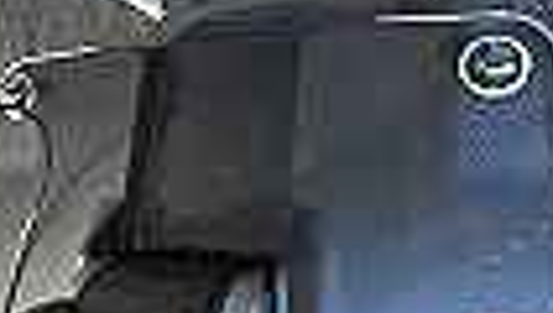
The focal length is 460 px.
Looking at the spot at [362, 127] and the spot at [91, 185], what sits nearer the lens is the spot at [362, 127].
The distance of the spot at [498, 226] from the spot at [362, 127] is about 5 inches.
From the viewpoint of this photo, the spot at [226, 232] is 19 inches away.
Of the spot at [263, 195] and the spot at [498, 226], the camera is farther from the spot at [263, 195].
